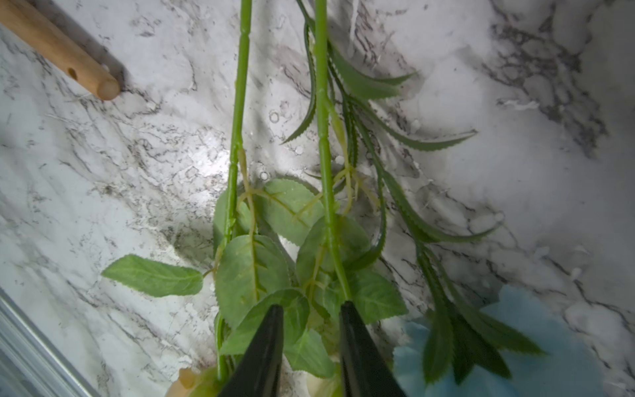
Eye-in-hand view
shift to point the gripper at the thin stem at (325, 101)	Right: 0.6 cm; up: 7.8 cm
depth at the thin stem at (325, 101)	9.7 cm
